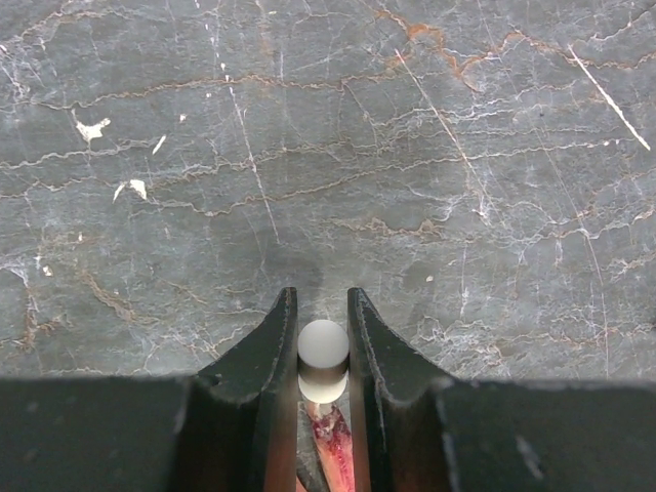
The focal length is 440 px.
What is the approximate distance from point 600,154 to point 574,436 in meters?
0.224

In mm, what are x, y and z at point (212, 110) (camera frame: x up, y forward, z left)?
(51, 166, 43)

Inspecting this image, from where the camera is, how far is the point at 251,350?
0.302 ft

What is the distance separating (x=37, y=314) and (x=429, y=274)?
0.151 m

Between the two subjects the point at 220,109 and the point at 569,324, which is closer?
the point at 220,109

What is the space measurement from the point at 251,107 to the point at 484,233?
11.4 cm

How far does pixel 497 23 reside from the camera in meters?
0.196

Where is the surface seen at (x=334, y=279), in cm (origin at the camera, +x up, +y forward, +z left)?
(-1.4, 18.1, -0.3)

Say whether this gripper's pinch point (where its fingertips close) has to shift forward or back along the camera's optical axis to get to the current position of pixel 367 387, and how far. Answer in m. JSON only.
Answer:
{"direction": "back", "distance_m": 0.078}

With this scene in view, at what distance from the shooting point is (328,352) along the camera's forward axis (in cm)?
12.4

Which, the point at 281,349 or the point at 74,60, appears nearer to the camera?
the point at 281,349

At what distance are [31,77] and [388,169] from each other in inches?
5.26

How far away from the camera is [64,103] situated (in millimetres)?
153

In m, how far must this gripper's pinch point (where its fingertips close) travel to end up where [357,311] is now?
0.032

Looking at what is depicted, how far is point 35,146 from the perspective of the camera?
151mm

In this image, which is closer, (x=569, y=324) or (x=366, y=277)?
(x=366, y=277)

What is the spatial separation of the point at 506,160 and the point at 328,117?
8.5 centimetres

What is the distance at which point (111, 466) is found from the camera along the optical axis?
0.100 feet

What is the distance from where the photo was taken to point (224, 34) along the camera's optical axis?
16.6cm

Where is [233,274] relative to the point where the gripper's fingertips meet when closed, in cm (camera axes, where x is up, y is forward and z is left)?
(0.6, 2.1, 3.6)

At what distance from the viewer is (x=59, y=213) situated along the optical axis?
154 mm

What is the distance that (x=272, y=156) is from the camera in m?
0.173

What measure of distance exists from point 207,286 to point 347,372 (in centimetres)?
6.7

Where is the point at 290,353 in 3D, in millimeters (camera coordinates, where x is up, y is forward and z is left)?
(-23, 95, 8)

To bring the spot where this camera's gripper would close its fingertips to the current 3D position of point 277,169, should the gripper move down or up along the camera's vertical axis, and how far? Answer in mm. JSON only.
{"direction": "up", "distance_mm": 47}

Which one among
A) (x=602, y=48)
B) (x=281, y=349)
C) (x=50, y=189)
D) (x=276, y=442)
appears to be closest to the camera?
(x=276, y=442)

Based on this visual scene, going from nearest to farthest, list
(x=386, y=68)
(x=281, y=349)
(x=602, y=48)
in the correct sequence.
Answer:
(x=281, y=349) < (x=386, y=68) < (x=602, y=48)
